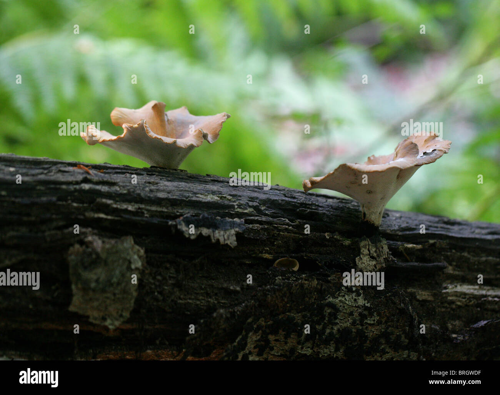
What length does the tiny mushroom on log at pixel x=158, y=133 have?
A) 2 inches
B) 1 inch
A
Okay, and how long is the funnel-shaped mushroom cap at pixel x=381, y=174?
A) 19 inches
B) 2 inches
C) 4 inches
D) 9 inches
B
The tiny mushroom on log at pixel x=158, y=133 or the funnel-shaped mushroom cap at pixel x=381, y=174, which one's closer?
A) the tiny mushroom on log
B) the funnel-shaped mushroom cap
B
